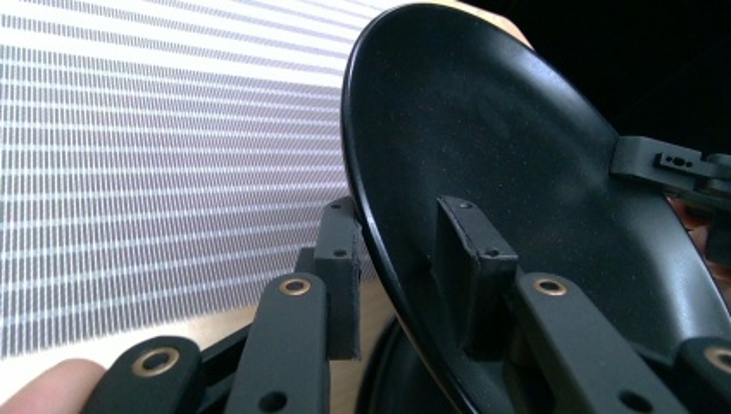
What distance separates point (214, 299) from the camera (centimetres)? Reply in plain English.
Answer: The depth is 16.8 cm.
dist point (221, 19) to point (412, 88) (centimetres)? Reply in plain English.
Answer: Somewhere around 17.4 cm.
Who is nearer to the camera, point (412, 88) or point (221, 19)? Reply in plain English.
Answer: The nearer one is point (412, 88).
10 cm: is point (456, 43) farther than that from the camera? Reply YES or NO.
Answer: YES
